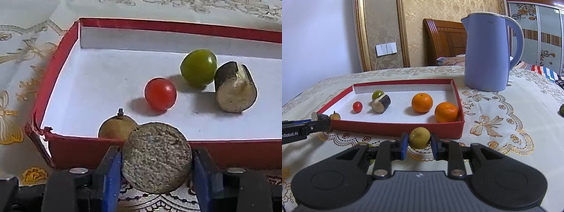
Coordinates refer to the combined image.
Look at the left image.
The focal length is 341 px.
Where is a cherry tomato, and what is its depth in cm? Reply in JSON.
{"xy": [160, 94], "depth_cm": 27.3}
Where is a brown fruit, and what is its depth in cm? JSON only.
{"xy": [115, 128], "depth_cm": 21.7}
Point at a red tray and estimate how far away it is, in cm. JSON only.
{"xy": [252, 157], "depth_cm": 21.4}
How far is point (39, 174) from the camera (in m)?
0.204
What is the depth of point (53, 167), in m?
0.205
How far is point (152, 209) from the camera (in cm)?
19.2
